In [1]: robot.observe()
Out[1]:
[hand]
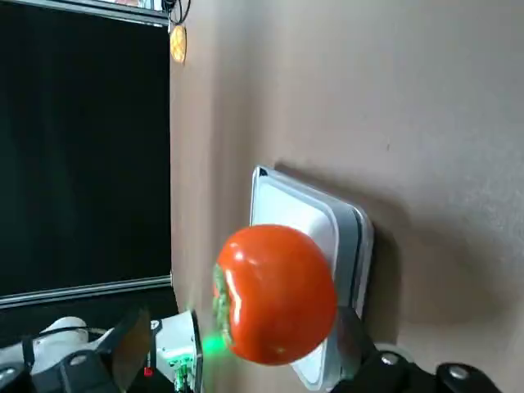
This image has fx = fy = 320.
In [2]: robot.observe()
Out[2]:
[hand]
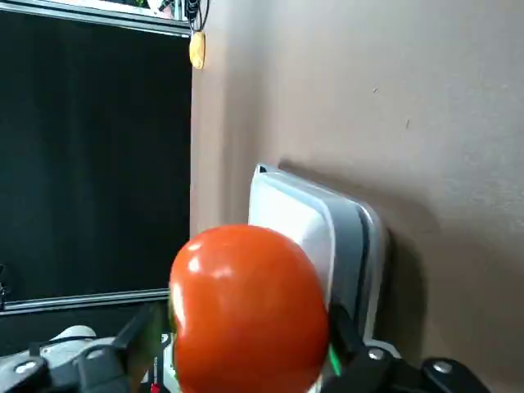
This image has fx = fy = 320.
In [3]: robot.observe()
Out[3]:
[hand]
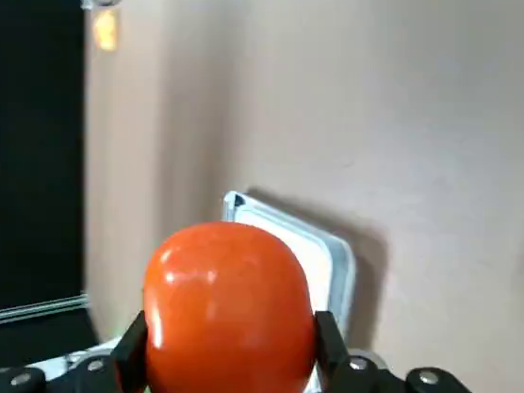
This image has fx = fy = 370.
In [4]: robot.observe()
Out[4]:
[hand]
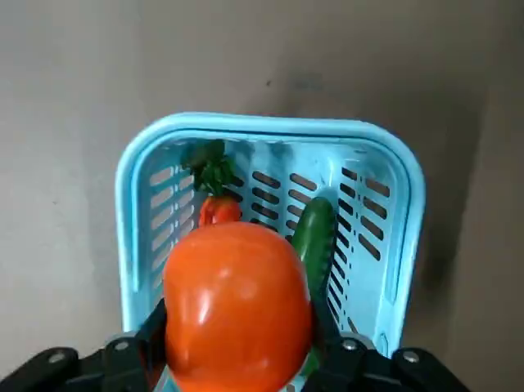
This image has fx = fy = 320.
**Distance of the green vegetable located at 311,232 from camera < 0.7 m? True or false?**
True.

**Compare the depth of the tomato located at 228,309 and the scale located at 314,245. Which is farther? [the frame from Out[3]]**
Of the tomato located at 228,309 and the scale located at 314,245, the one farther from the camera is the scale.

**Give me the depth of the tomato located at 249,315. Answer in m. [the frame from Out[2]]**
The distance between the lens and the tomato located at 249,315 is 0.115 m.

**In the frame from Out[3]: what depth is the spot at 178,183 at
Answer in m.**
The depth at the spot at 178,183 is 0.620 m.

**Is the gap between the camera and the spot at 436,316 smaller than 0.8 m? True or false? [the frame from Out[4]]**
True.

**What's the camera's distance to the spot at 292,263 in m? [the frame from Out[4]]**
Measured from the camera, the spot at 292,263 is 0.133 m away.

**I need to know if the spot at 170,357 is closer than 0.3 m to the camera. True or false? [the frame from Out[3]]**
True.

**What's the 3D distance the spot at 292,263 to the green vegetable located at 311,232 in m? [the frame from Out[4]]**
The estimated distance from the green vegetable located at 311,232 to the spot at 292,263 is 0.198 m.

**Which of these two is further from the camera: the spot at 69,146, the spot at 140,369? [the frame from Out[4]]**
Given the spot at 69,146 and the spot at 140,369, the farther one from the lens is the spot at 69,146.

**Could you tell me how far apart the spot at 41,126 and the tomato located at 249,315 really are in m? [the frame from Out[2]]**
Going straight from the spot at 41,126 to the tomato located at 249,315 covers 1.396 m.

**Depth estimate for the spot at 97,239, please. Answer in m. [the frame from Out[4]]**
Along the camera's viewing axis, the spot at 97,239 is 0.369 m out.

